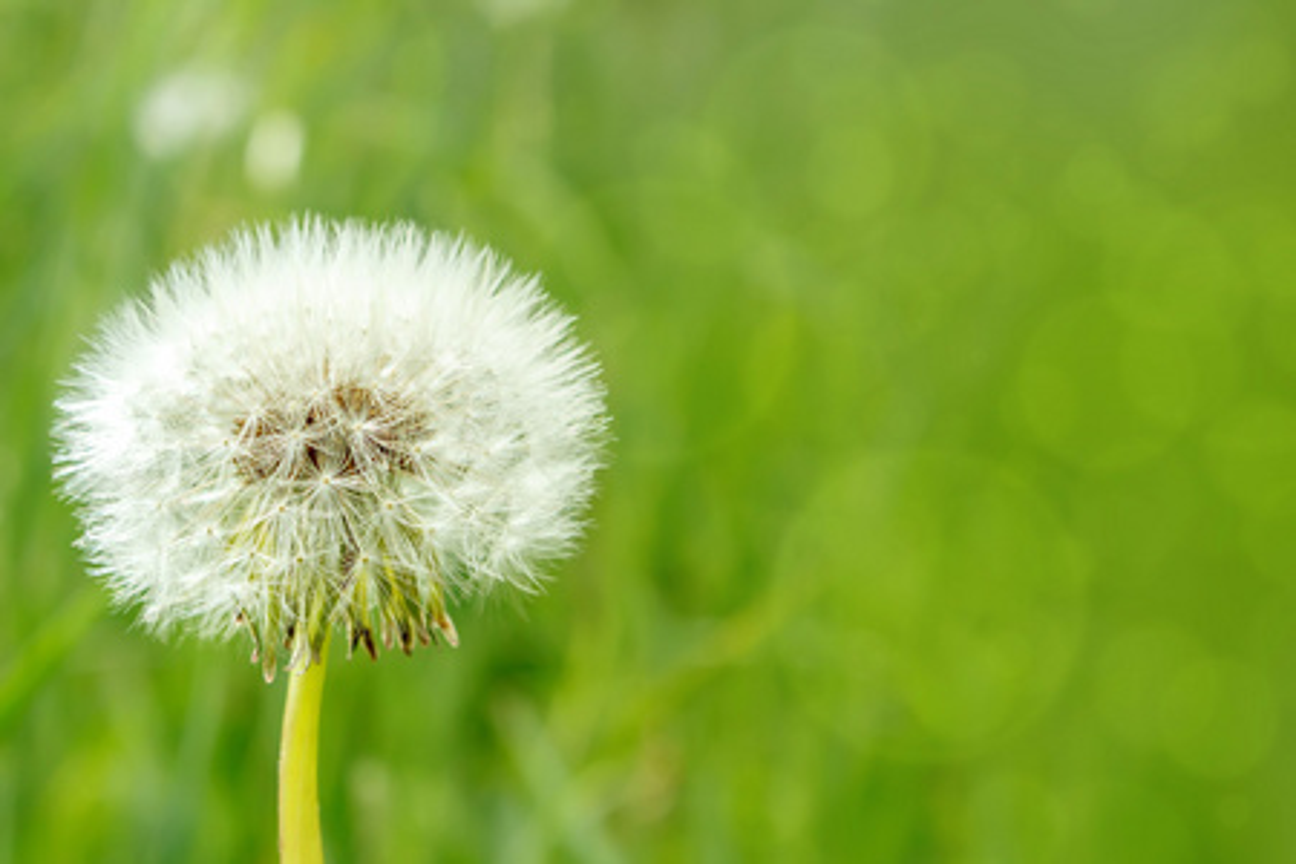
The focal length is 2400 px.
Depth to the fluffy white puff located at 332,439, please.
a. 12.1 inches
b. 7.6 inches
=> b
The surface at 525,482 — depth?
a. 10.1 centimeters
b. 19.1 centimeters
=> b
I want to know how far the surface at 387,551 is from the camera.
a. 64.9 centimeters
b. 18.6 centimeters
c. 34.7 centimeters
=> b
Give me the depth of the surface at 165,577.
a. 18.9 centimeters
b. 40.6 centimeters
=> a
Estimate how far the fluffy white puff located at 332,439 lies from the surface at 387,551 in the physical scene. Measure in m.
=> 0.012 meters
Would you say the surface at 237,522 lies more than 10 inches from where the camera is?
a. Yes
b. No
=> b
